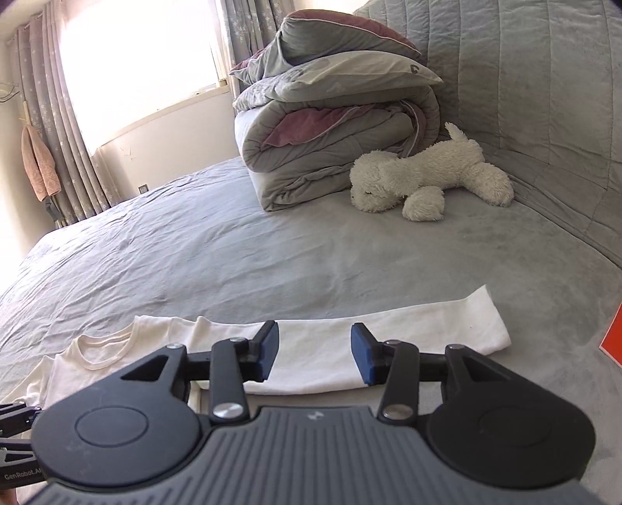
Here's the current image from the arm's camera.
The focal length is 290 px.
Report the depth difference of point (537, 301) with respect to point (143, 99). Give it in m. -1.668 meters.
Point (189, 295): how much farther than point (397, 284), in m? 0.086 meters.
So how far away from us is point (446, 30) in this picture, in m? 0.538 meters.
